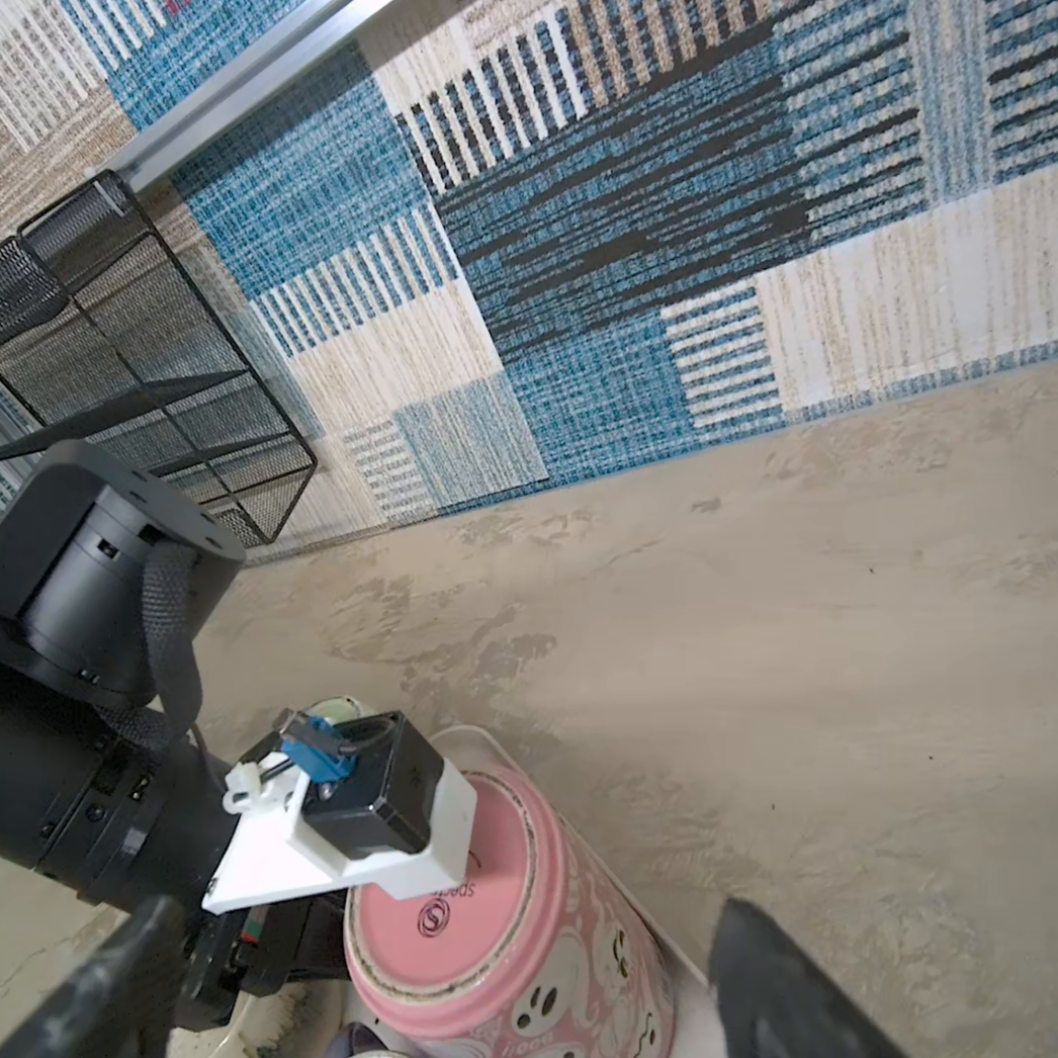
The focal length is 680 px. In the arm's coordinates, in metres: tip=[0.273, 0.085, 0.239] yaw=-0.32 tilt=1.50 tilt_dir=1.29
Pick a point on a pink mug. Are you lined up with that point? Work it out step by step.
Pink mug: at (516, 972)
Going straight down, the gripper lands: below the picture
Offset right in the picture ≈ -0.033 m
Offset up in the picture ≈ 0.062 m
Picture right, in the arm's axes = (cos(yaw), sin(yaw)) = (cos(-0.32), sin(-0.32)) = (0.949, -0.315)
Picture up, in the arm's axes = (-sin(yaw), cos(yaw)) = (0.315, 0.949)
Move = offset right × picture right + offset up × picture up = -0.033 × (0.949, -0.315) + 0.062 × (0.315, 0.949) = (-0.012, 0.069) m
New position = tip + move = (0.273, 0.085) + (-0.012, 0.069) = (0.261, 0.154) m
Distance to move = √((-0.012)² + 0.069²) = 0.070 m
Lined up (within 0.02 m)? 0.070 ≥ 0.02, so no
